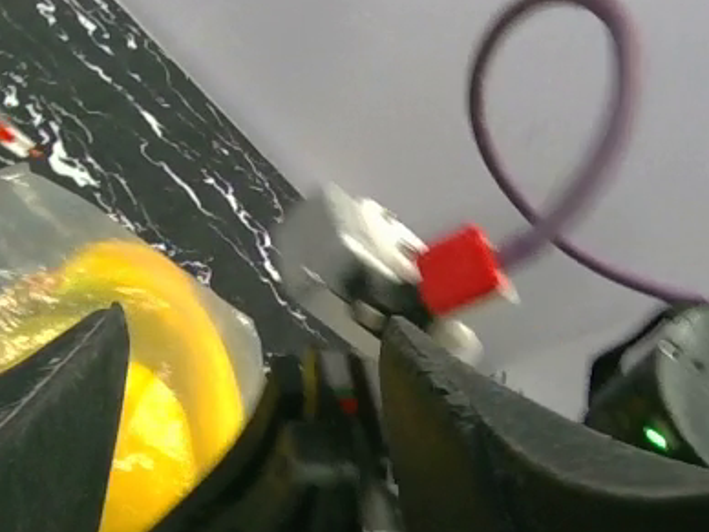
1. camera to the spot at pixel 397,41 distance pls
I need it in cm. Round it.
69 centimetres.
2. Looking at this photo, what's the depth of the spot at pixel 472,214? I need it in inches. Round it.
30 inches.
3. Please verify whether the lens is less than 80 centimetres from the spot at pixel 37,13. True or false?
True.
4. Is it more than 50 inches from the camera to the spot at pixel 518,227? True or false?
False.
